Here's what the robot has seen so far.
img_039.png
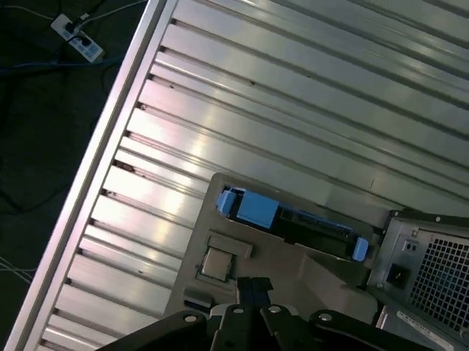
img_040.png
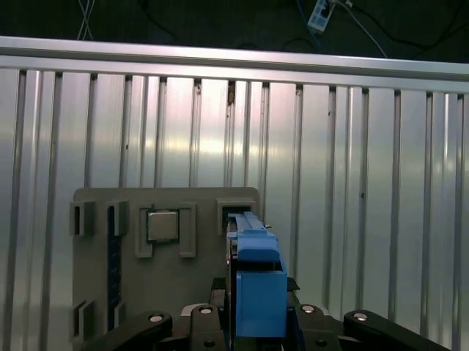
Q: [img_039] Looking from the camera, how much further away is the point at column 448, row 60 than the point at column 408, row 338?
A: 12.0 cm.
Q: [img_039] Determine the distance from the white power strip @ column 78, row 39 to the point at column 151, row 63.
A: 105.6 cm.
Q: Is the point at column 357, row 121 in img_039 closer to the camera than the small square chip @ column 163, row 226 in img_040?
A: No.
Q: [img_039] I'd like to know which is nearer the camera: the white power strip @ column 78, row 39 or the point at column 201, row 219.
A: The point at column 201, row 219.
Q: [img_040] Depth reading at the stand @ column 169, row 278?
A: 32.1 cm.
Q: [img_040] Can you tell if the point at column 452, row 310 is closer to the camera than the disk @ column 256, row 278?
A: No.
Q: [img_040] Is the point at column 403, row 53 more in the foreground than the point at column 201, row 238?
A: No.
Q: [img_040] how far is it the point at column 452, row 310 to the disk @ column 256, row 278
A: 35.3 cm.
